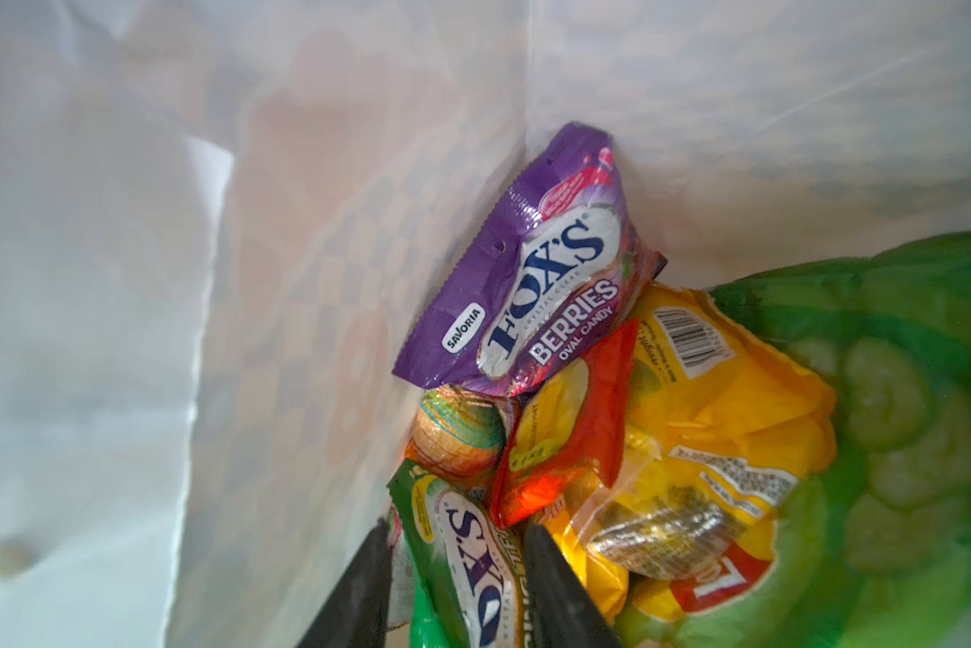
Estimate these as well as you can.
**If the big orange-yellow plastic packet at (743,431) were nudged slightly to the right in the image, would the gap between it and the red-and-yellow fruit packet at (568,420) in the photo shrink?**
no

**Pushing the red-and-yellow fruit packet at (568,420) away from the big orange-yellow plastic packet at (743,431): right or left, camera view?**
left

